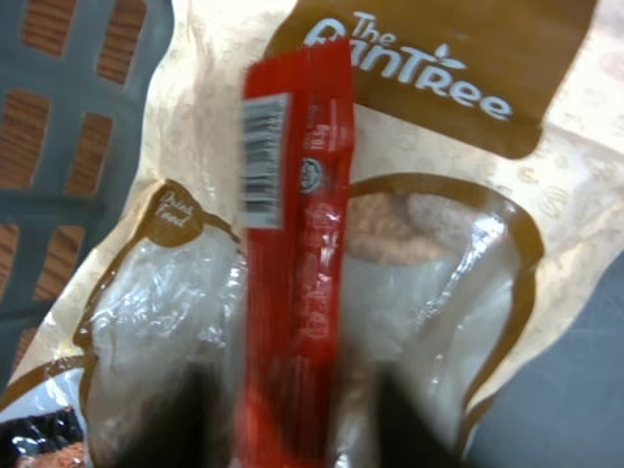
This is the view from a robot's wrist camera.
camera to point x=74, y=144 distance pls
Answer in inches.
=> roughly 4.8 inches
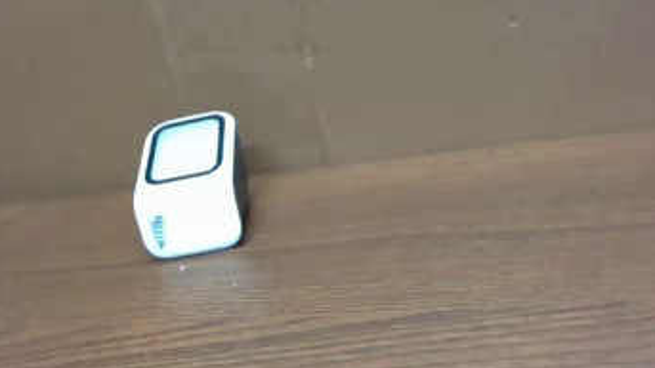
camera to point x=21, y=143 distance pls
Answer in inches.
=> roughly 28.7 inches
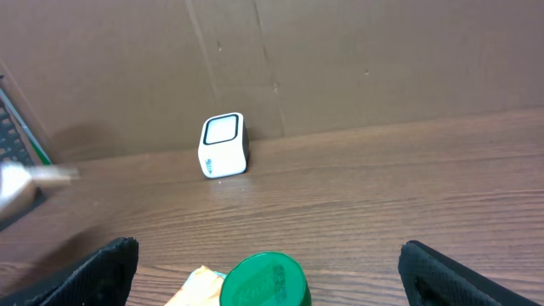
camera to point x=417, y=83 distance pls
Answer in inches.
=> roughly 20.9 inches
